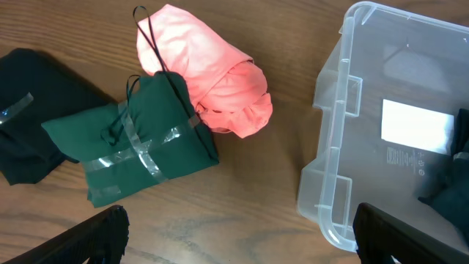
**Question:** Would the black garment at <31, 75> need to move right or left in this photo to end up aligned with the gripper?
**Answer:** right

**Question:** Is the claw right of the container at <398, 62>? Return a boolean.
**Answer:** false

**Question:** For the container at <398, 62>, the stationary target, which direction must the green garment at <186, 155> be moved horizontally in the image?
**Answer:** right

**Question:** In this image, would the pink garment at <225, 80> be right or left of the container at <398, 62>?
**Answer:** left

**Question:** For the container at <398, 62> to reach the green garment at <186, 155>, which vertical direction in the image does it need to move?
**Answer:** down

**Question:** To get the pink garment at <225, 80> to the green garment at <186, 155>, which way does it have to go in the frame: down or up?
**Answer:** down

